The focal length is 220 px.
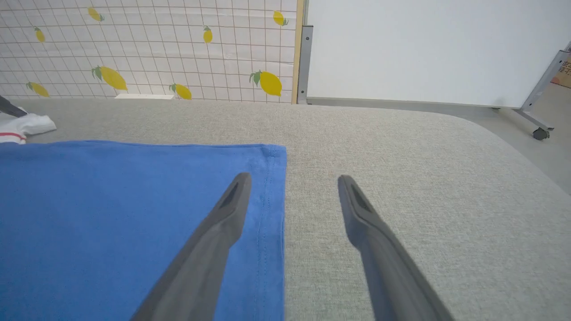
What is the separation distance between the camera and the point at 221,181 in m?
0.19

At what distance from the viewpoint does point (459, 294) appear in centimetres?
13.5

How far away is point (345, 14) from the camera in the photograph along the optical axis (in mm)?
728

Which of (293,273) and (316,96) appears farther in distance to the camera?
(316,96)

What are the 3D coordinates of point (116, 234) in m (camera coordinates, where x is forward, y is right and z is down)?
(0.149, -0.117, 0.051)

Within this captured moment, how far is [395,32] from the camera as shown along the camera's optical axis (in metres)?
0.76

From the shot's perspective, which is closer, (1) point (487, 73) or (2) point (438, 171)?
(2) point (438, 171)

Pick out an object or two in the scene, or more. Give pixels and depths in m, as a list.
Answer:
- white board (424,49): 0.790 m
- hem (274,187): 0.192 m

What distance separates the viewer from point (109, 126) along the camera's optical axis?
24.9 centimetres

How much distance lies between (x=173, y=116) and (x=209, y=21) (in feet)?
1.60

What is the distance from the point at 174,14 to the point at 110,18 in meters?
0.20

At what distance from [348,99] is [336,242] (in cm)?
86.6

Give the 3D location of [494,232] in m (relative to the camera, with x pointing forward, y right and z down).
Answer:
(0.170, 0.170, 0.058)

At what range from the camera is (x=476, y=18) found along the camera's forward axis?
2.350 feet

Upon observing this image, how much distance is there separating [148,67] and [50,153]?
24.43 inches

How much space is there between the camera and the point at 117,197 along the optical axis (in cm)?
17.3

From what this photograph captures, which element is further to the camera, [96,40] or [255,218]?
[96,40]

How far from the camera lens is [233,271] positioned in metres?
0.14
